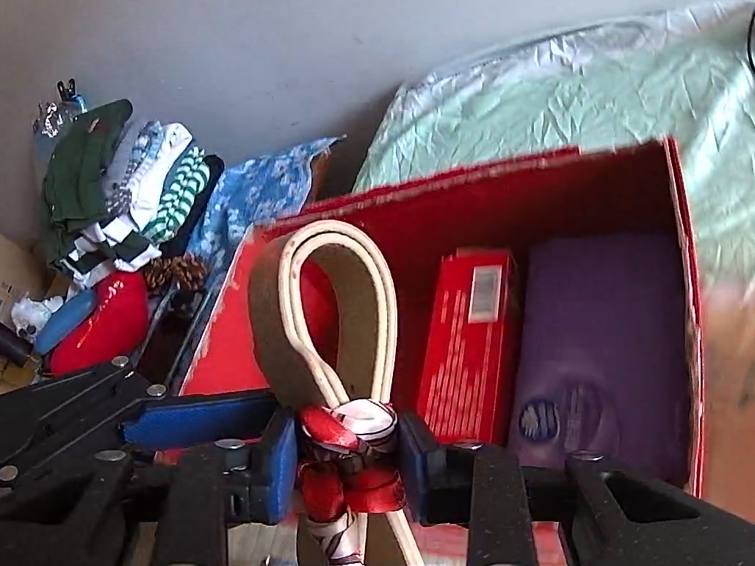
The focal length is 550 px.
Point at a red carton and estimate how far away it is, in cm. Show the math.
Pixel: (465, 383)
Endpoints: (427, 341), (516, 351)
Size in pixels = √((516 - 427)² + (351 - 341)²) = 90 px
True size ≈ 5.0 cm
Depth = focal length · true size / size in pixels = 550 · 5.0 / 90 = 30.6 cm
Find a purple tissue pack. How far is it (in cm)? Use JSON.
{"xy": [601, 366], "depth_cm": 25.6}
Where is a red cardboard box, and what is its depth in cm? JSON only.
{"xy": [511, 204], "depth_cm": 30.9}
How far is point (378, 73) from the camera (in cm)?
69.3
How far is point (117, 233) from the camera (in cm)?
71.2
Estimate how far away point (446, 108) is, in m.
0.582
